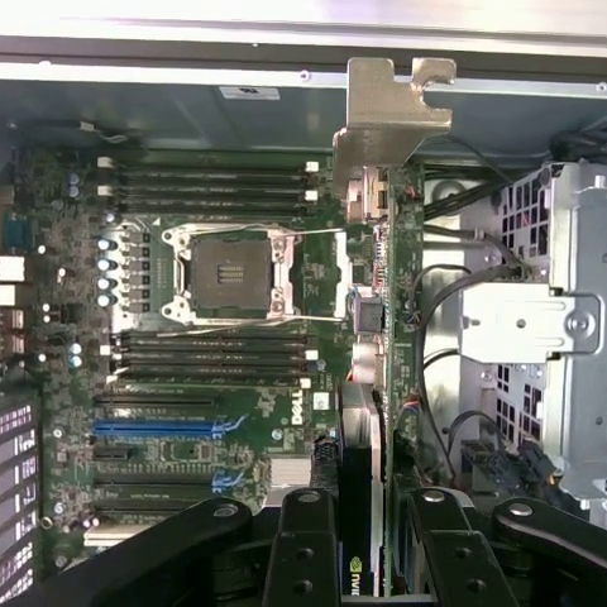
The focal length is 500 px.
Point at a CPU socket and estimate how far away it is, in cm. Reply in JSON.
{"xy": [232, 268], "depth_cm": 36.9}
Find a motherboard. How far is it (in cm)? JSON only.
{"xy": [211, 294], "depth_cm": 37.0}
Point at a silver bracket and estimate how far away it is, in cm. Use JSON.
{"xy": [515, 323], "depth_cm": 30.0}
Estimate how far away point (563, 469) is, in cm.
30.1
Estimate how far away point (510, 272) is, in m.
0.317
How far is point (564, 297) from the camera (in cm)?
29.9
